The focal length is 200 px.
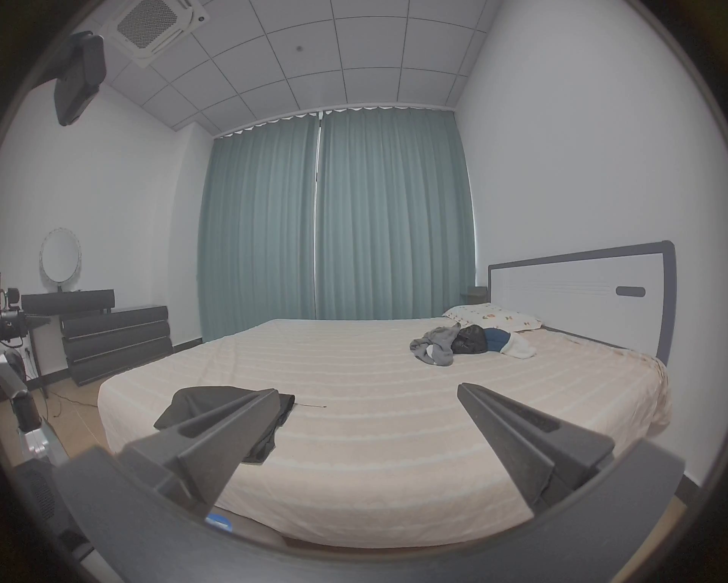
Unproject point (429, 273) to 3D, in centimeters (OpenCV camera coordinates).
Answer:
(66.5, -18.9, 193.8)

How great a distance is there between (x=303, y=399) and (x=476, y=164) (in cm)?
236.6

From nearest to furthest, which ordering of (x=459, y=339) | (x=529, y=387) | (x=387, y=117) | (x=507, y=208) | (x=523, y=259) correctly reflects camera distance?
1. (x=529, y=387)
2. (x=459, y=339)
3. (x=523, y=259)
4. (x=507, y=208)
5. (x=387, y=117)

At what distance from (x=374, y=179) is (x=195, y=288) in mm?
2505

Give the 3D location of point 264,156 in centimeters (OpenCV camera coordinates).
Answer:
(-121.2, -166.4, 195.5)

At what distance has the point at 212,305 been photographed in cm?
205.7

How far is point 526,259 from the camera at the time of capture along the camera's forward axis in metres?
1.137

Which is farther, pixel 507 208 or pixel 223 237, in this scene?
pixel 223 237

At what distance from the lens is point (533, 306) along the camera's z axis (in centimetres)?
105.4

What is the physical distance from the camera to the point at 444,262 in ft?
6.333

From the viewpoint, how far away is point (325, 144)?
190.9 centimetres

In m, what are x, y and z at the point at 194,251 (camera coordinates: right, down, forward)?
(-2.136, -0.522, 1.981)

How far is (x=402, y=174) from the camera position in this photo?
1887mm

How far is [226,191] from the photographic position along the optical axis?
199.4 centimetres

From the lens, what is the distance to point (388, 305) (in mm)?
1962

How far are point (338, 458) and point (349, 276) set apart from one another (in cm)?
174.5

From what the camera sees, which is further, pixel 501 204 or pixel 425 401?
pixel 501 204

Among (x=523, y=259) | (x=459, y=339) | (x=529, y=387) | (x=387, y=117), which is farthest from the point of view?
(x=387, y=117)

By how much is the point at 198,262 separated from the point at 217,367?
2.209 meters

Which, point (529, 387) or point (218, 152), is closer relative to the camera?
point (529, 387)

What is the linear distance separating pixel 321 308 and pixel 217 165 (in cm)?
244.2

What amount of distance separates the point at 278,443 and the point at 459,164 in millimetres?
2626

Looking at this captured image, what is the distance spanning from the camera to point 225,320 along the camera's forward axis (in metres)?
2.062
